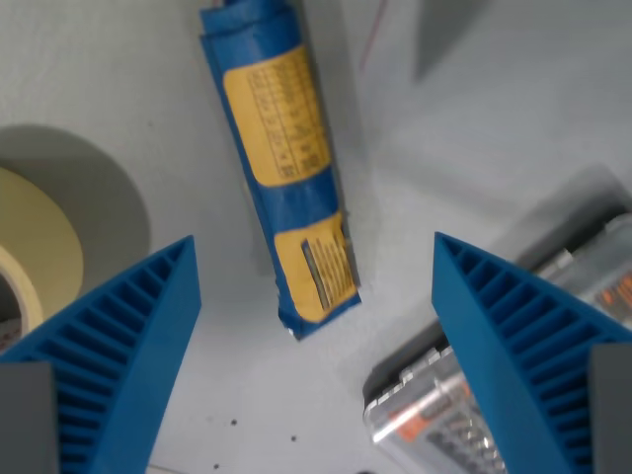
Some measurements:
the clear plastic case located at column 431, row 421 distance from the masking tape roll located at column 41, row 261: 21cm.
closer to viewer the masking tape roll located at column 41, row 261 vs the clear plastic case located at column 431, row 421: The masking tape roll.
